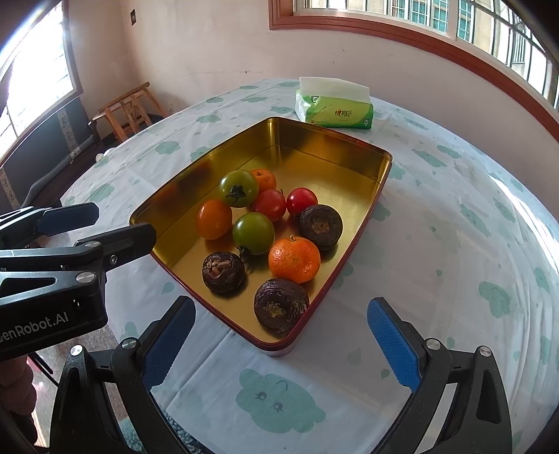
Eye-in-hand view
Prompt: Would the surface at (x=326, y=337) be more than 9cm from the camera in this shot?
Response: yes

Prompt: camera distance: the orange near (x=294, y=259) less than the tissue pack near (x=335, y=112)?
Response: yes

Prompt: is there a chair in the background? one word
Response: Yes

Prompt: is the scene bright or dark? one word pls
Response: Bright

Prompt: Which is closer to the camera if you compare the surface at (x=247, y=248) and the surface at (x=439, y=118)?
Response: surface at (x=247, y=248)

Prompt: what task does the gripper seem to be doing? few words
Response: Picking fruit from a tray

